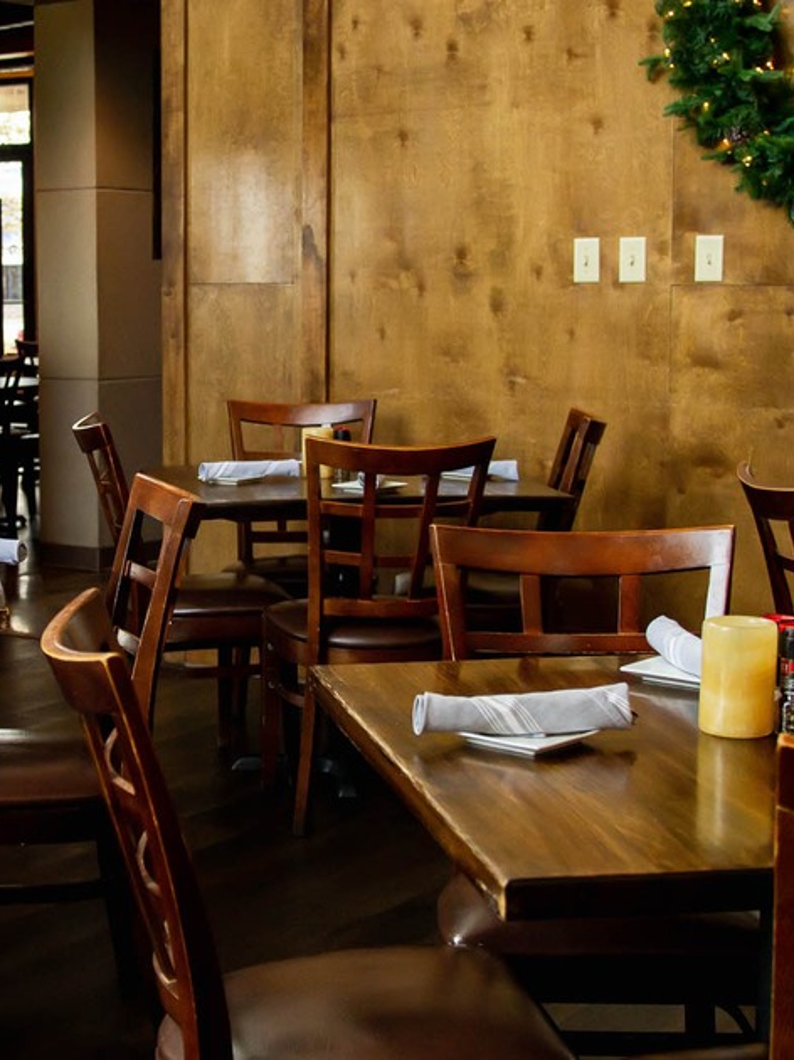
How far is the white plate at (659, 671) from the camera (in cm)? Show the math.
Opposite edges: (619, 668), (699, 679)
True span ~ 10.8 cm
Span in pixels = sqrt((699 - 619)**2 + (679 - 668)**2) = 81 px
Focal length ~ 1780 px
Distance from the camera = focal length * true span / span in pixels = 1780 * 10.8 / 81 = 237.3 cm
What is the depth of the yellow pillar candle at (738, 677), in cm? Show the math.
Opposite edges: (738, 615), (737, 739)
True span ~ 14.6 cm
Span in pixels = sqrt((738 - 737)**2 + (739 - 615)**2) = 124 px
Distance from the camera = focal length * true span / span in pixels = 1780 * 14.6 / 124 = 209.6 cm
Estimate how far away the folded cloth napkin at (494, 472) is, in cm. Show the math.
Opposite edges: (442, 473), (519, 473)
True span ~ 20.5 cm
Span in pixels = 519 - 442 = 77 px
Distance from the camera = focal length * true span / span in pixels = 1780 * 20.5 / 77 = 473.9 cm
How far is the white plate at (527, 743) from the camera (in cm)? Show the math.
Opposite edges: (459, 736), (596, 734)
True span ~ 15.4 cm
Span in pixels = sqrt((596 - 459)**2 + (736 - 734)**2) = 137 px
Distance from the camera = focal length * true span / span in pixels = 1780 * 15.4 / 137 = 200.1 cm
